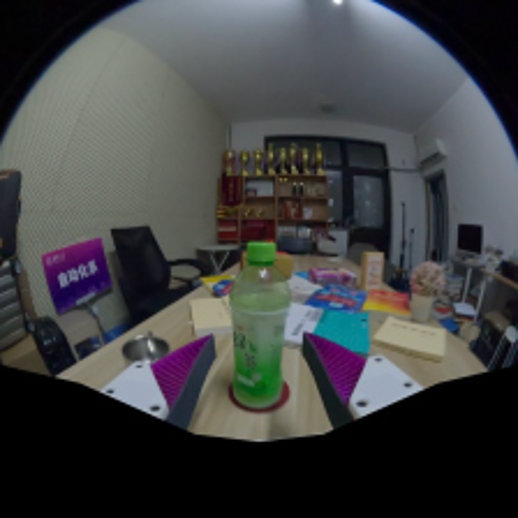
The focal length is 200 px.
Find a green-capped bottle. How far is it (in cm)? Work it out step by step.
Pixel: (260, 320)
Edge pixels: (232, 326), (283, 326)
Apparent span = 283 - 232 = 51 px
Physical span: about 5.3 cm
Distance = focal length * physical span / apparent span = 200 * 5.3 / 51 = 20.8 cm
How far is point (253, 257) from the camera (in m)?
0.201
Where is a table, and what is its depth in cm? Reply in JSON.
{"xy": [179, 329], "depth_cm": 42.0}
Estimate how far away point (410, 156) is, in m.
2.690
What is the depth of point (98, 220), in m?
1.151
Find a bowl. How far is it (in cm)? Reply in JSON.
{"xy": [144, 350], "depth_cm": 24.7}
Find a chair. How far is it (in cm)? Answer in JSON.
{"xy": [153, 267], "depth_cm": 141.5}
